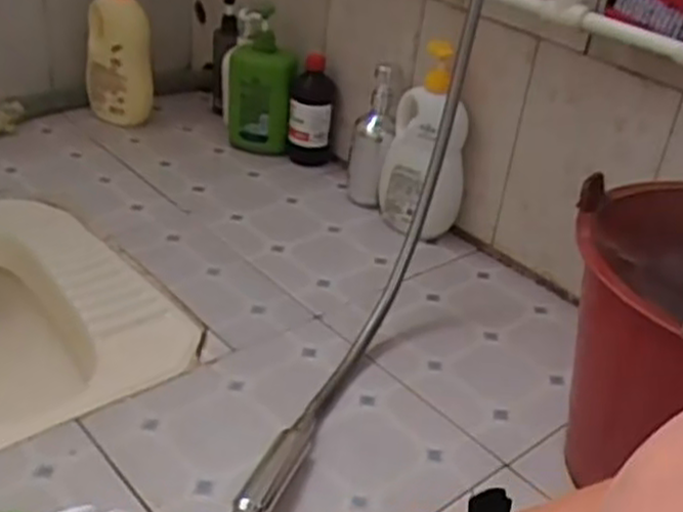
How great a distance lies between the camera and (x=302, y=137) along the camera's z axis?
1272mm

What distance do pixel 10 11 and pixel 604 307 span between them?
3.473 ft

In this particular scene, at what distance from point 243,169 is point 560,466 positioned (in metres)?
0.69

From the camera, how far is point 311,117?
1.25 metres

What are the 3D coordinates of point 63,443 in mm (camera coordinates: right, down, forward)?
(-258, 175, 759)

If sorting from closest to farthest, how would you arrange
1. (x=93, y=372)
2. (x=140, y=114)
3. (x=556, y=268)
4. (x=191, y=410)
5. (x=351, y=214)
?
1. (x=191, y=410)
2. (x=93, y=372)
3. (x=556, y=268)
4. (x=351, y=214)
5. (x=140, y=114)

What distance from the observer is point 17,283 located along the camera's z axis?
3.600ft

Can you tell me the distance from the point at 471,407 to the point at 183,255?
1.391 ft

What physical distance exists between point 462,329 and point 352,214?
27.7 cm

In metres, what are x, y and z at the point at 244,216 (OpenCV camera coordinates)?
(-0.136, -0.055, 1.130)

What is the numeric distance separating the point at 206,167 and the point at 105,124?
21.3cm

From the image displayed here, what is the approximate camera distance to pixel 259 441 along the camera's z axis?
79.0 centimetres

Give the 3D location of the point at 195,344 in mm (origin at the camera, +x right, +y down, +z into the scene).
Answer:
(-165, 100, 912)

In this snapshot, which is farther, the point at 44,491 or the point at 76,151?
the point at 76,151

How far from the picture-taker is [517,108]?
3.303 ft

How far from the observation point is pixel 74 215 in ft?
3.68

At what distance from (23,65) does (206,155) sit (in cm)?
36.3

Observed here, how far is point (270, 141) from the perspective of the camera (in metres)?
1.28

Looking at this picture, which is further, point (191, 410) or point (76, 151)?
point (76, 151)

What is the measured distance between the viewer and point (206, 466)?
2.484ft

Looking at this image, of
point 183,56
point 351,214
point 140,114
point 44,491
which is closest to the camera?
point 44,491

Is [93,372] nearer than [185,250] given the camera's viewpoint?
Yes

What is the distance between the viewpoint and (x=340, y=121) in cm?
128.9
